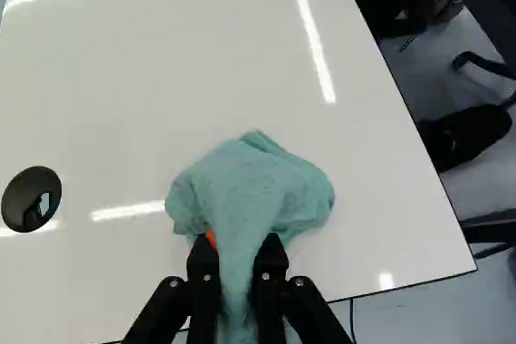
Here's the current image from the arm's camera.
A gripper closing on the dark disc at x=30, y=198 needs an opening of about 0.087 m.
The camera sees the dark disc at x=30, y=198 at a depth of 0.275 m.
